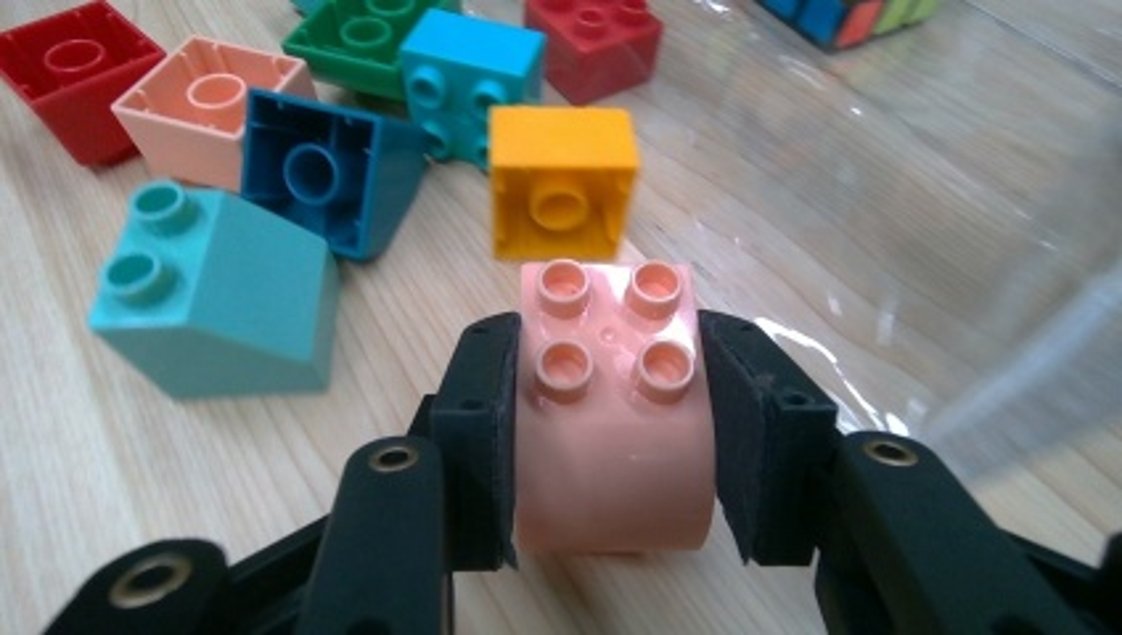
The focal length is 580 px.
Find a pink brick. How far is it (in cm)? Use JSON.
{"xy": [612, 437], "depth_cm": 7.9}
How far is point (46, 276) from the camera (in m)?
0.132
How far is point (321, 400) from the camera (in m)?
0.121
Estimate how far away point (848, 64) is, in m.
0.202
